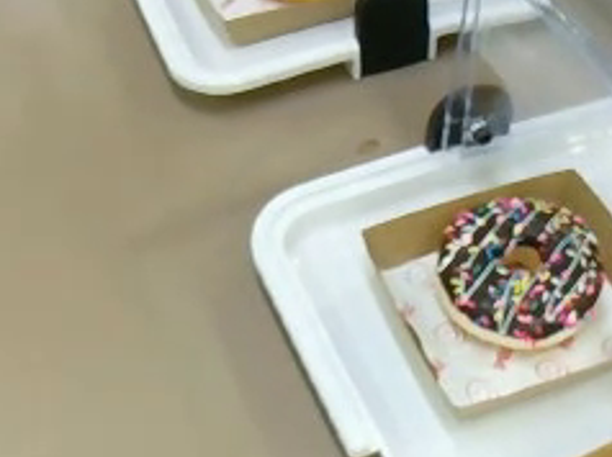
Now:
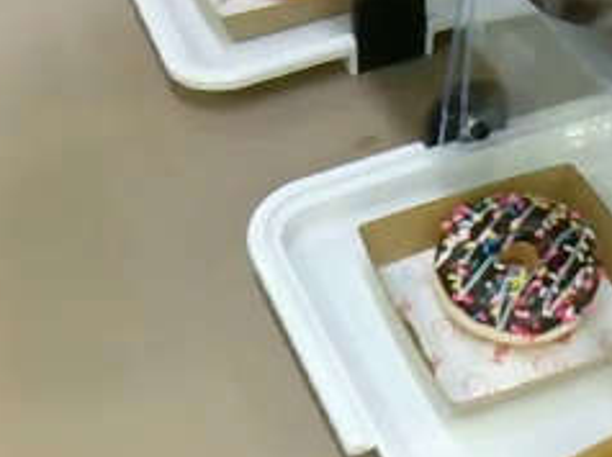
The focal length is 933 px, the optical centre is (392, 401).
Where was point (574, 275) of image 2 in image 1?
[577, 280]
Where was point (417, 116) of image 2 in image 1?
[421, 121]
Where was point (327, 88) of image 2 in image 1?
[330, 92]
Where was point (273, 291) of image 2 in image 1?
[276, 295]
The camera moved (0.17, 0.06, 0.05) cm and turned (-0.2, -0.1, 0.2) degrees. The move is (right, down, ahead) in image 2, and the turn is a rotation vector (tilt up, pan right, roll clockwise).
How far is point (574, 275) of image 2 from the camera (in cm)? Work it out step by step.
In image 1: (577, 280)
Lens distortion: small
With the camera's turn undone = (577, 280) rotated by (0.2, 0.1, -0.2) degrees = (578, 276)
Parallax in x = 578 - 574 = 4 px, too small to triangulate
Estimated depth ≈ 50.3 cm
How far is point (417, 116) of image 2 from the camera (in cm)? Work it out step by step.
In image 1: (421, 121)
Lens distortion: too large to triangulate
Estimated depth ≈ 61.5 cm
